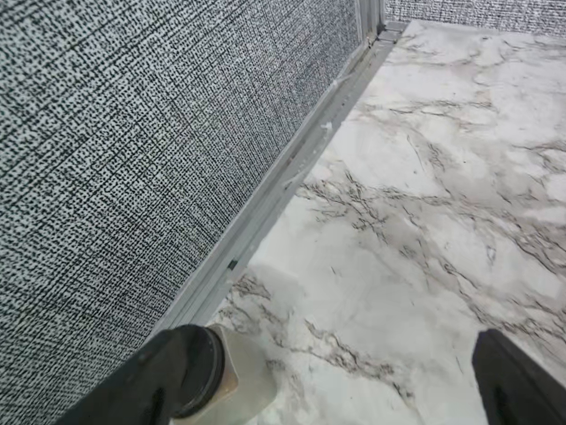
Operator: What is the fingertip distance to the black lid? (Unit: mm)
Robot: 110 millimetres.
